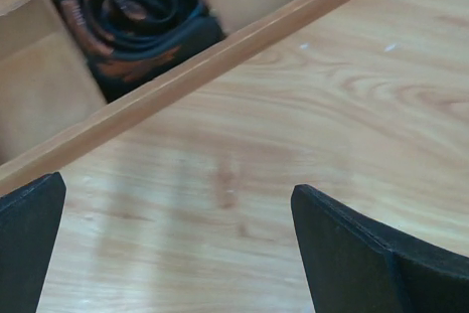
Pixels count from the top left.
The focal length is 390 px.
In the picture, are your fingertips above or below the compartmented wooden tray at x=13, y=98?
Below
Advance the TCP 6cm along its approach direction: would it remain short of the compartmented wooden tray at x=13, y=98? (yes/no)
Yes
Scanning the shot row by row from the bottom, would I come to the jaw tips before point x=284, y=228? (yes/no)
No
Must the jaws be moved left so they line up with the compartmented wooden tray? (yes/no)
Yes
